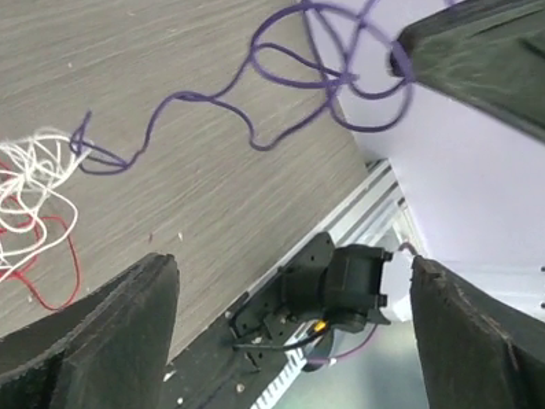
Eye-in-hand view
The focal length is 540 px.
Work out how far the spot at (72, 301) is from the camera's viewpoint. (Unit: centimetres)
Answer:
47.4 centimetres, roughly.
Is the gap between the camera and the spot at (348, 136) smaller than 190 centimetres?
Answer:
Yes
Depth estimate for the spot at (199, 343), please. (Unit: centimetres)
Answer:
Estimated at 56.0 centimetres.
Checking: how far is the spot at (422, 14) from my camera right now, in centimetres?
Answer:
It's roughly 70.7 centimetres from the lens.
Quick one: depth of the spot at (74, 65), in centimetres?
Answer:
Its depth is about 50.6 centimetres.
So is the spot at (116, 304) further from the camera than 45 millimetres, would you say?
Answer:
Yes
